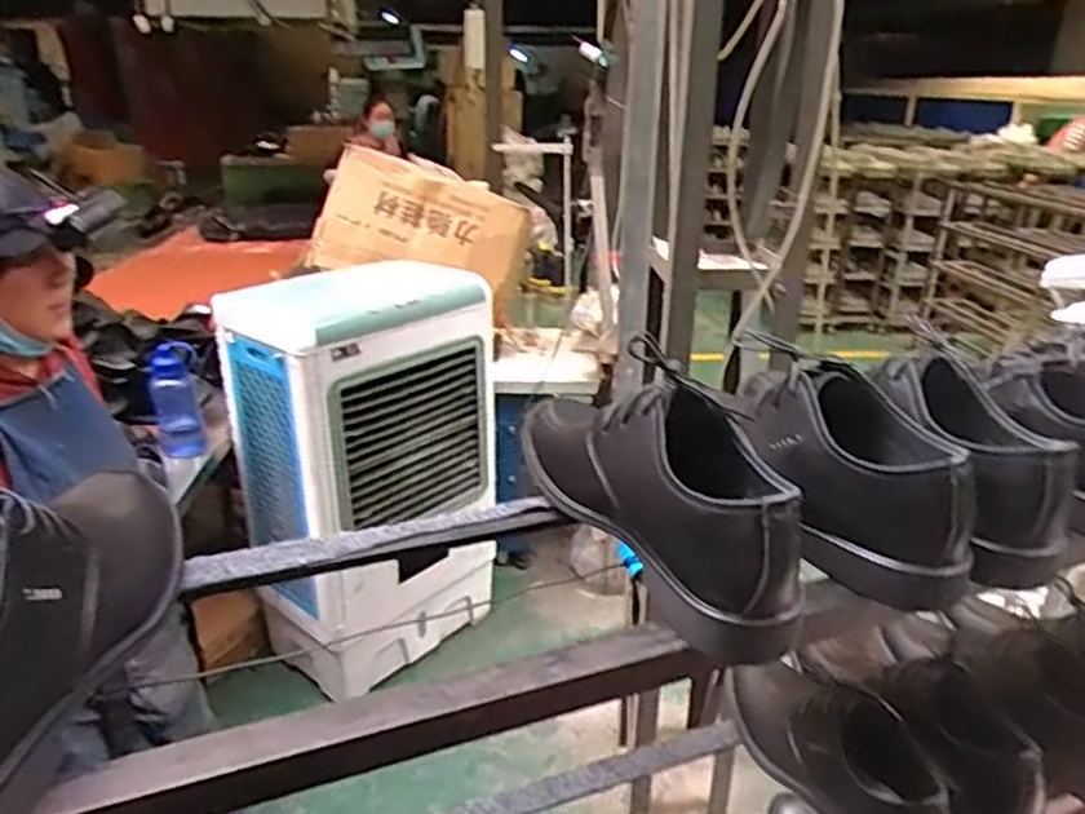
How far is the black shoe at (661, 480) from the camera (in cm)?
53.2
